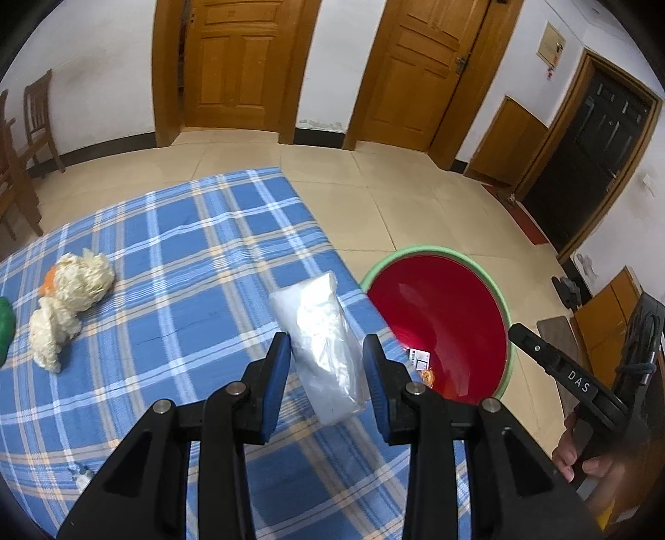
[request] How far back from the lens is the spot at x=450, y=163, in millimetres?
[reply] ~1878mm
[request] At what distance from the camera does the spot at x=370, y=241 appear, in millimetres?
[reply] ~1137mm
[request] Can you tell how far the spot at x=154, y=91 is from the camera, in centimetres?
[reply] ~100cm
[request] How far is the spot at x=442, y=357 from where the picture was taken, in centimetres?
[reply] ~46cm
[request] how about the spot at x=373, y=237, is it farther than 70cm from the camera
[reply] Yep
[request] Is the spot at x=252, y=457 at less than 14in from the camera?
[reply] Yep
